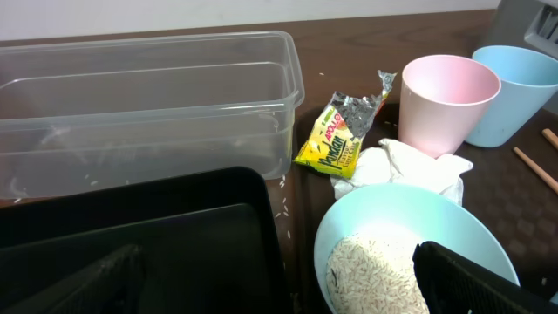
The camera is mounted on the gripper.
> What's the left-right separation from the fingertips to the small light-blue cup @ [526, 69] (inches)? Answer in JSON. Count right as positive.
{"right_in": 9.7}
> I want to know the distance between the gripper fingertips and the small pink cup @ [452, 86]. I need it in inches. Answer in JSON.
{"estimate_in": 10.5}
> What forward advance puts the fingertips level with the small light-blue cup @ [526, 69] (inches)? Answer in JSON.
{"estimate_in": 8.7}
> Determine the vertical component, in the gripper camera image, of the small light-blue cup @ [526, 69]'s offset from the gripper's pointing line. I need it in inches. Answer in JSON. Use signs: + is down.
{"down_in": -1.1}
